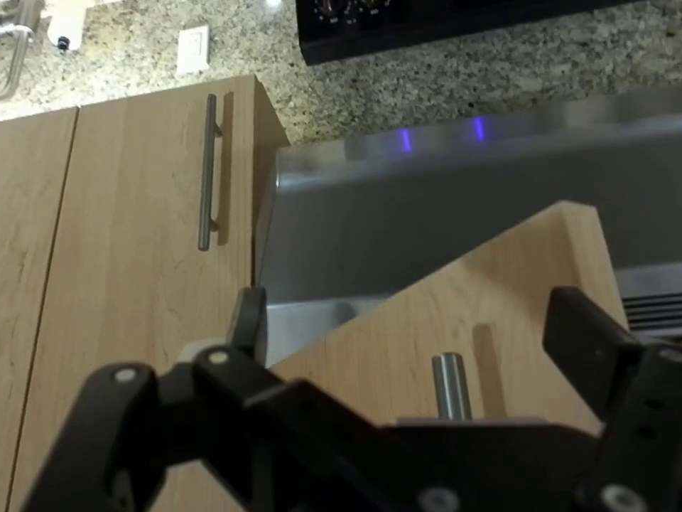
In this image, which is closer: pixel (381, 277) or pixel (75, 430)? Pixel (75, 430)
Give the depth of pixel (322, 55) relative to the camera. 39.7 inches
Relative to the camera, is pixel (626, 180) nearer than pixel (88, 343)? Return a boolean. True
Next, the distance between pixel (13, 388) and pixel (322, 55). 30.3 inches
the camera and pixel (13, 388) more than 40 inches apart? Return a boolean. False
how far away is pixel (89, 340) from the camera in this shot 22.3 inches
